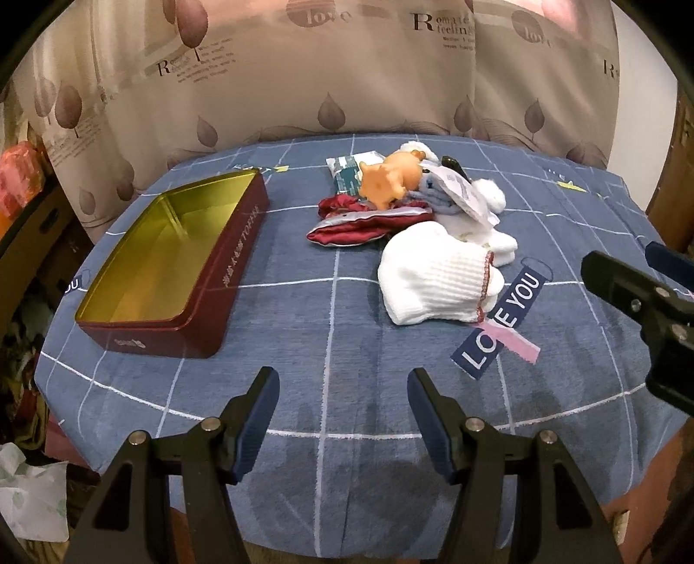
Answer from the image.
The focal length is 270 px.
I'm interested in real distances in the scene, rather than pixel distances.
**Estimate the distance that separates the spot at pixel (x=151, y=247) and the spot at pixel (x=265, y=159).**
Somewhere around 26.0 centimetres.

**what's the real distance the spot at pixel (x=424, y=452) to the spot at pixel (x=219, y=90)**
approx 63.9 centimetres

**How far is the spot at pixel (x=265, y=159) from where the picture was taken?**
It's 43.1 centimetres away.

